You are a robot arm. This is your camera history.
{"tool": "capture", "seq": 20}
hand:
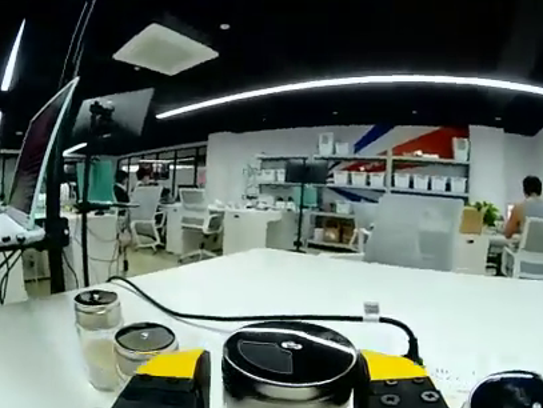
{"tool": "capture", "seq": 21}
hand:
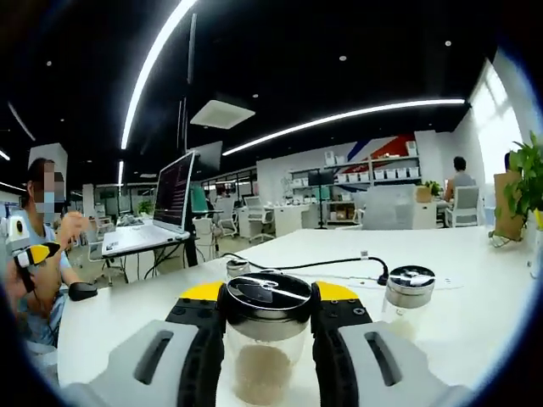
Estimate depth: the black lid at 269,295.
That's 9 cm.
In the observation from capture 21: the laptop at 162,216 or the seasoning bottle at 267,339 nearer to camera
The closer one is the seasoning bottle.
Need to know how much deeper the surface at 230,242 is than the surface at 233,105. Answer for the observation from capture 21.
Something like 85 cm.
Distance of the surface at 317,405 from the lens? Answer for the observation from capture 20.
Estimated at 8 cm.
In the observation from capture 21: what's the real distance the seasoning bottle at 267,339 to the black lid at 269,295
My estimate is 3 cm.
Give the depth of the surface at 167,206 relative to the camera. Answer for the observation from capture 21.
Roughly 55 cm.
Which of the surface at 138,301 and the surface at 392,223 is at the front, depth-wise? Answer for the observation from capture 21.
The surface at 138,301, by the look of it.
